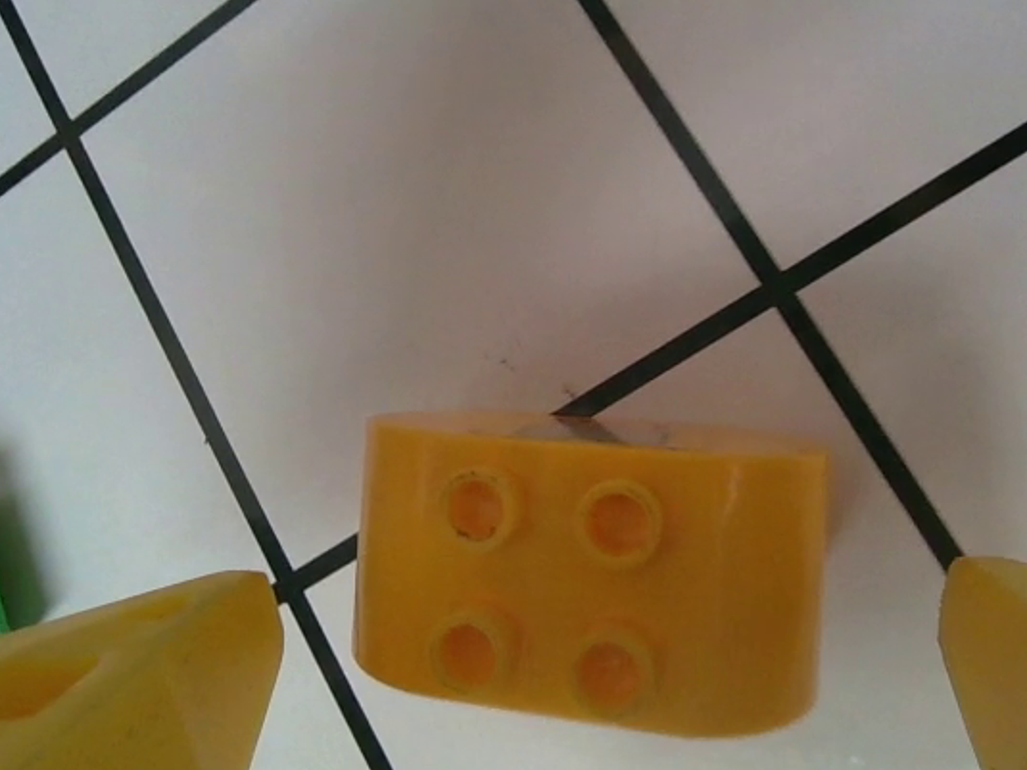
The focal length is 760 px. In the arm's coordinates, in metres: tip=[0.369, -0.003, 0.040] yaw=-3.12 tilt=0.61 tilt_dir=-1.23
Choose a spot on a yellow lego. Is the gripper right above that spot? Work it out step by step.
Yellow lego: pixel (617, 573)
Where the gripper would land: (605, 606)
Offset right in the image ≈ 0.003 m
Offset up in the image ≈ 0.006 m
Image right, in the arm's axes = (cos(yaw), sin(yaw)) = (cos(-3.12), sin(-3.12)) = (-1.000, -0.022)
Image up, in the arm's axes = (-sin(yaw), cos(yaw)) = (0.022, -1.000)
Move = offset right × image right + offset up × image up = 0.003 × (-1.000, -0.022) + 0.006 × (0.022, -1.000) = (-0.003, -0.006) m
Target = tip + move = (0.369, -0.003) + (-0.003, -0.006) = (0.366, -0.009) m
Length of the move = √((-0.003)² + (-0.006)²) = 0.007 m
Lined up (within 0.02 m)? 0.007 < 0.02, so yes
